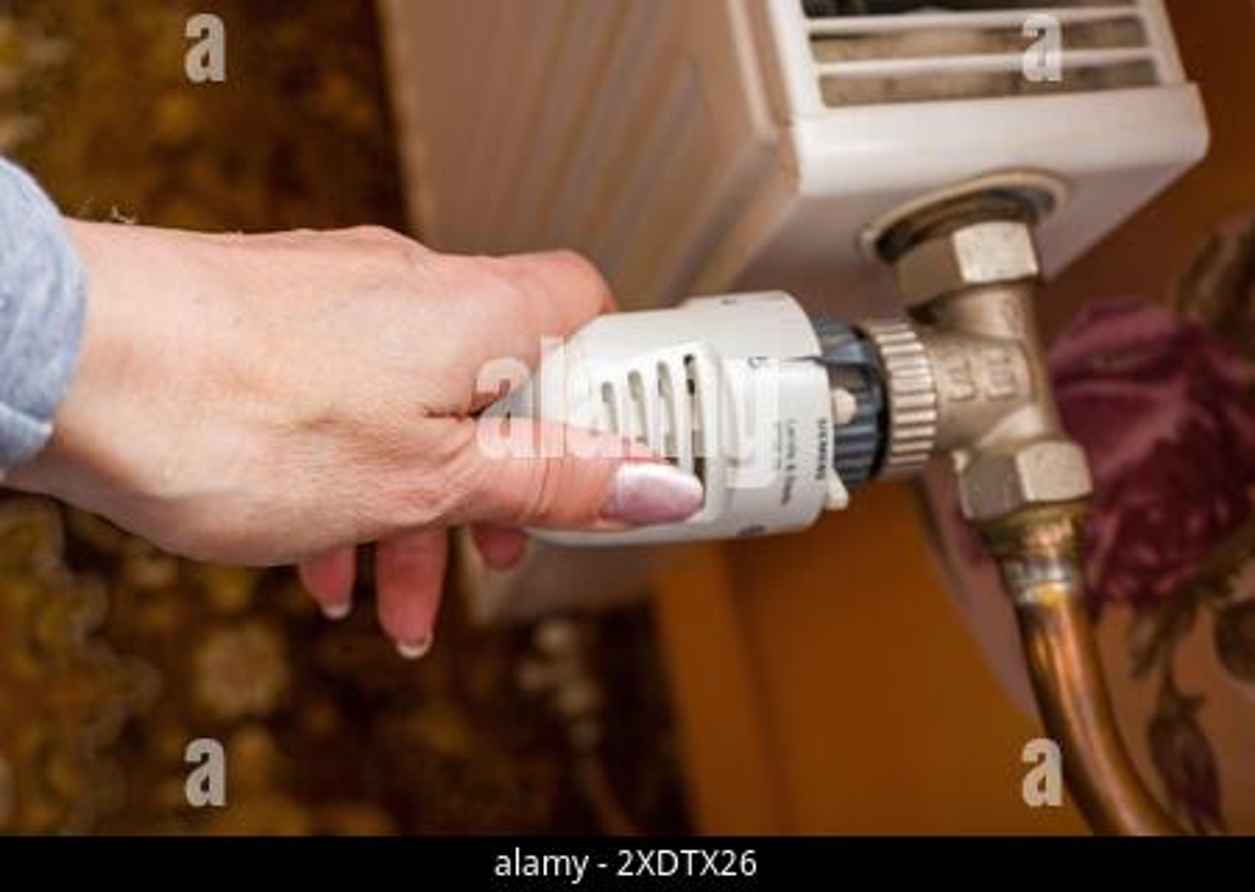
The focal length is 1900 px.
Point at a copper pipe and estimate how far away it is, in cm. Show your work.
Position in the image: (1072, 670)
Opposite edges: (1019, 514), (1125, 834)
Apparent size = sqrt((1125 - 1019)**2 + (834 - 514)**2) = 337 px
Physical size ~ 7.1 cm
Depth = focal length * physical size / apparent size = 1900 * 7.1 / 337 = 40.0 cm
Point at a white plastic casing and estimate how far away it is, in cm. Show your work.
Position in the image: (704, 408)
Opposite edges: (548, 355), (829, 452)
Apparent size = sqrt((829 - 548)**2 + (452 - 355)**2) = 297 px
Physical size ~ 6.0 cm
Depth = focal length * physical size / apparent size = 1900 * 6.0 / 297 = 38.4 cm
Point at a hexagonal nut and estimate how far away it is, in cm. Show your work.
Position in the image: (969, 260)
Opposite edges: (899, 280), (1033, 243)
Apparent size = sqrt((1033 - 899)**2 + (280 - 243)**2) = 139 px
Physical size ~ 3.0 cm
Depth = focal length * physical size / apparent size = 1900 * 3.0 / 139 = 41.0 cm
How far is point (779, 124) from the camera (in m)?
0.38
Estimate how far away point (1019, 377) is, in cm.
40.6
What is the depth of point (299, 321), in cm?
36.5
